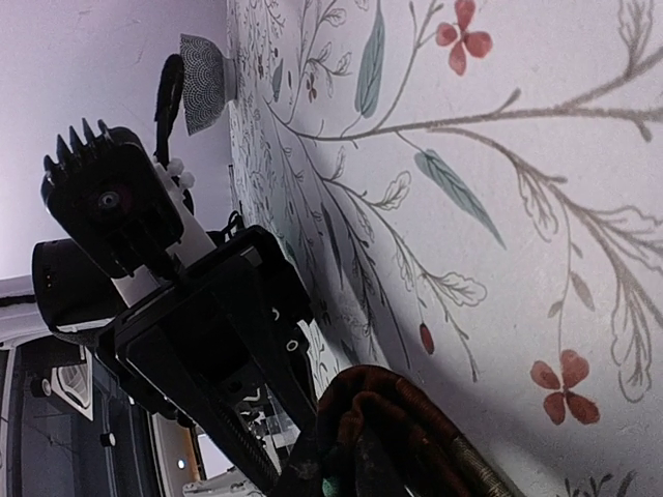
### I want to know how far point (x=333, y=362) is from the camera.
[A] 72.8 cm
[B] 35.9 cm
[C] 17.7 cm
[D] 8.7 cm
C

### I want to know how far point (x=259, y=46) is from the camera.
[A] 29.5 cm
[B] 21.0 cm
B

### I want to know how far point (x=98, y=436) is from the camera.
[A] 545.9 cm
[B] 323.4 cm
B

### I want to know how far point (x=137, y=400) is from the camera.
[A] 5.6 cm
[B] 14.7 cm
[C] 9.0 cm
B

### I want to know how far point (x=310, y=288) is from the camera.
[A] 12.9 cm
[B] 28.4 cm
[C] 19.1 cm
C

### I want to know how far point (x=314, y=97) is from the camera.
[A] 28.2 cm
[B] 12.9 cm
B

